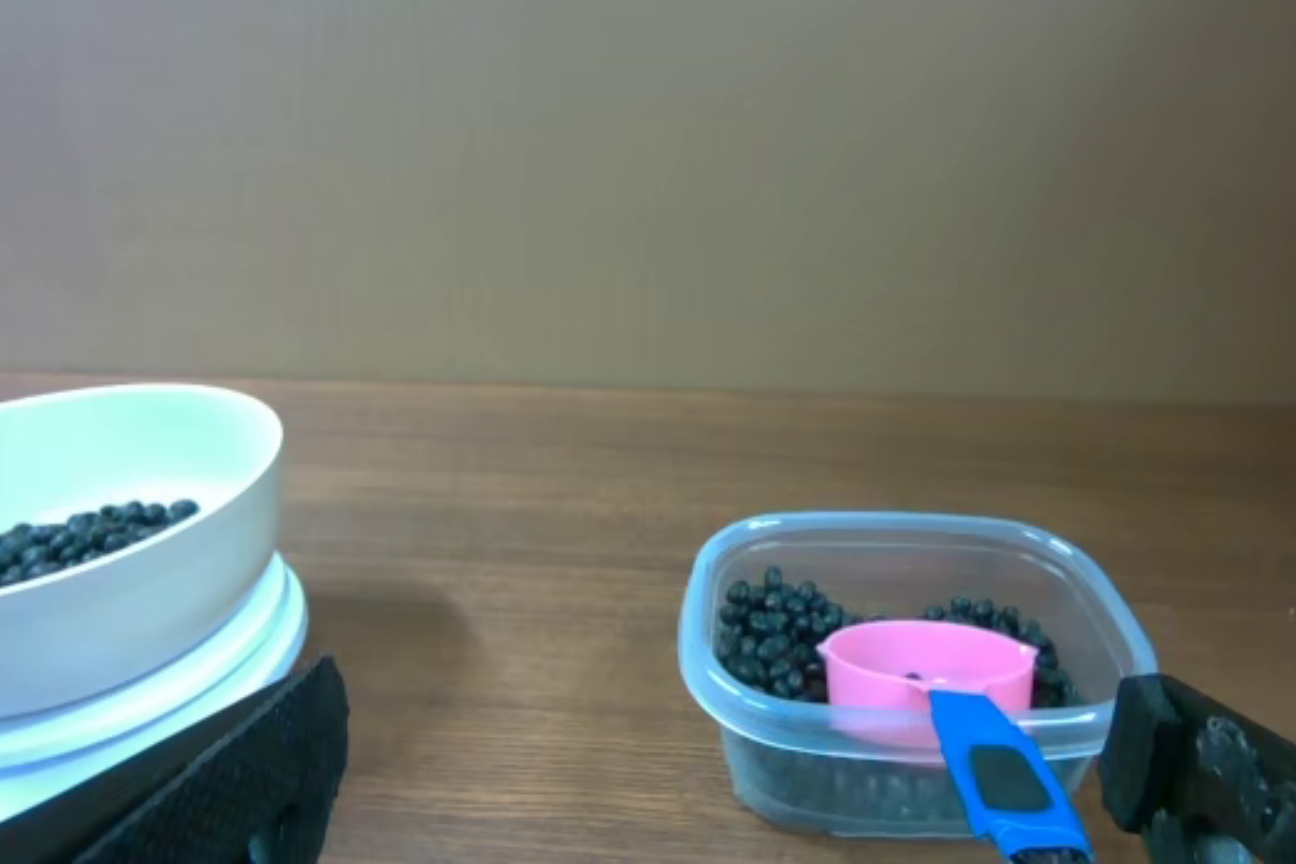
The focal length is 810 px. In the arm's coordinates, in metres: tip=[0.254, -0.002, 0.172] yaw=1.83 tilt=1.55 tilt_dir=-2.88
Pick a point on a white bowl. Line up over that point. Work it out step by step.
White bowl: at (60, 636)
Where the gripper would land: below the picture
Error right in the picture ≈ -0.214 m
Error up in the picture ≈ 0.126 m
Picture right, in the arm's axes = (cos(yaw), sin(yaw)) = (cos(1.83), sin(1.83)) = (-0.256, 0.967)
Picture up, in the arm's axes = (-sin(yaw), cos(yaw)) = (-0.967, -0.256)
Move = error right · picture right + error up · picture up = -0.214 · (-0.256, 0.967) + 0.126 · (-0.967, -0.256) = (-0.067, -0.239) m
New position = tip + move = (0.254, -0.002) + (-0.067, -0.239) = (0.187, -0.241) m
Length of the move = √((-0.067)² + (-0.239)²) = 0.248 m
Lined up to begin with (within 0.02 m)? 0.248 ≥ 0.02, so no
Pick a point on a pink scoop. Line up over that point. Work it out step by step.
Pink scoop: at (932, 649)
Where the gripper would land: below the picture
Error right in the picture ≈ 0.079 m
Error up in the picture ≈ 0.178 m
Picture right, in the arm's axes = (cos(yaw), sin(yaw)) = (cos(1.83), sin(1.83)) = (-0.256, 0.967)
Picture up, in the arm's axes = (-sin(yaw), cos(yaw)) = (-0.967, -0.256)
Move = error right · picture right + error up · picture up = 0.079 · (-0.256, 0.967) + 0.178 · (-0.967, -0.256) = (-0.192, 0.031) m
New position = tip + move = (0.254, -0.002) + (-0.192, 0.031) = (0.062, 0.029) m
Length of the move = √((-0.192)² + 0.031²) = 0.194 m
Lined up to begin with (within 0.02 m)? 0.194 ≥ 0.02, so no
